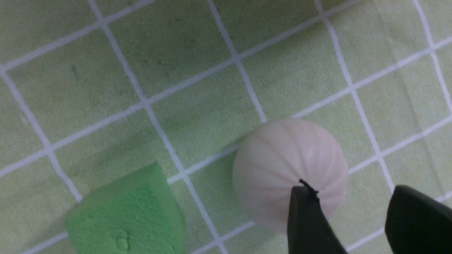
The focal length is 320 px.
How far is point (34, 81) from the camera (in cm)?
14.4
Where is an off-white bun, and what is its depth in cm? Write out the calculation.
Location: (289, 152)
Opposite edges: (235, 192), (343, 154)
Size in the image = √((343 - 235)² + (192 - 154)²) = 114 px
Physical size ≈ 5.1 cm
Distance = focal length · physical size / size in the image = 320 · 5.1 / 114 = 14.3 cm
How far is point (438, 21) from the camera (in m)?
0.167
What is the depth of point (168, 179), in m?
0.157
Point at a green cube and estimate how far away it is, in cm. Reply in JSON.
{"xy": [126, 219], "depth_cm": 12.2}
